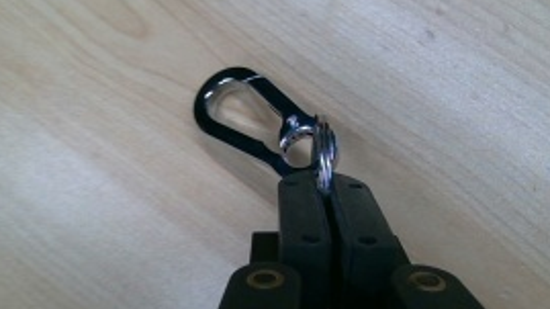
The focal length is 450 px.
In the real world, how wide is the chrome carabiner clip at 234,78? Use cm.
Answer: 2
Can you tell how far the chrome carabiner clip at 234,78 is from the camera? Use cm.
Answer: 14
